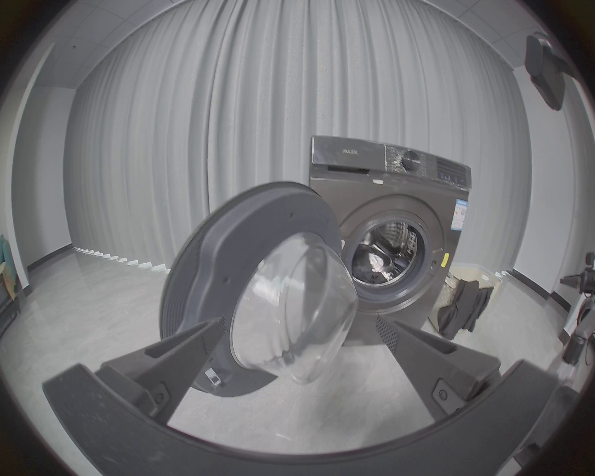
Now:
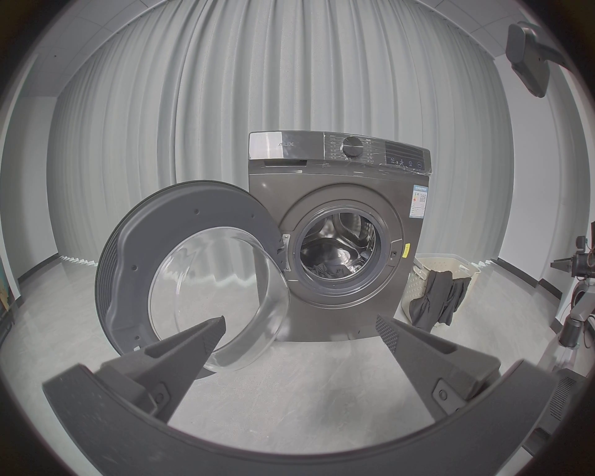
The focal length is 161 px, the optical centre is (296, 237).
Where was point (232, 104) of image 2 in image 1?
[270, 104]
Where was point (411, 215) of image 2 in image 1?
[452, 227]
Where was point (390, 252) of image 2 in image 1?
[431, 261]
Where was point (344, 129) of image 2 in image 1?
[380, 138]
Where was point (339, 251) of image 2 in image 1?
[372, 257]
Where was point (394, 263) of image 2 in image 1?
[434, 271]
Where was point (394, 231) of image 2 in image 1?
[437, 241]
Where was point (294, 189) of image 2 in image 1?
[354, 196]
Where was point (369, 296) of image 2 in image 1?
[407, 303]
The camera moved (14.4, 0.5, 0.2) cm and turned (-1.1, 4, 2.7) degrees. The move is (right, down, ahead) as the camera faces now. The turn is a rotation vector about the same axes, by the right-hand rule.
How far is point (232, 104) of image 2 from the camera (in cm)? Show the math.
Match in image 1: (270, 104)
Lens distortion: too large to triangulate
Depth ≈ 77.0 cm
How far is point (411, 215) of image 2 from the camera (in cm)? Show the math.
Match in image 1: (452, 227)
Lens distortion: too large to triangulate
Depth ≈ 48.5 cm
